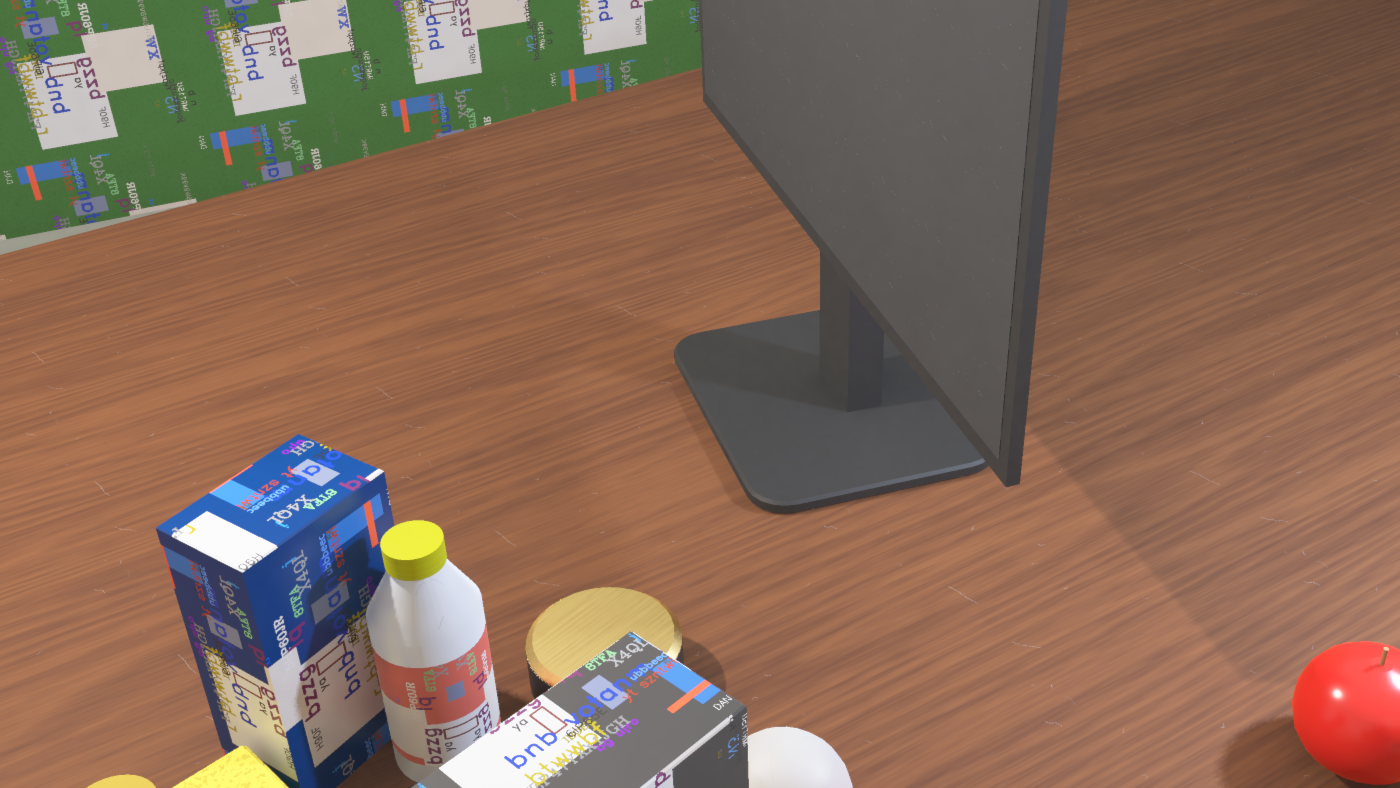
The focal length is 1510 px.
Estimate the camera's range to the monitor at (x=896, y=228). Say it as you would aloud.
Eighty-five centimetres
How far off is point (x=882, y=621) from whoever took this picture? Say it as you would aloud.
Eighty-seven centimetres
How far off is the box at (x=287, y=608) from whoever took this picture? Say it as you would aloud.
Seventy-one centimetres
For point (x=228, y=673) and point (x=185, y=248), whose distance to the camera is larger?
Point (x=185, y=248)
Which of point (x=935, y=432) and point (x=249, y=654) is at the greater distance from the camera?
Point (x=935, y=432)
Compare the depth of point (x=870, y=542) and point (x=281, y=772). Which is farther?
Point (x=870, y=542)
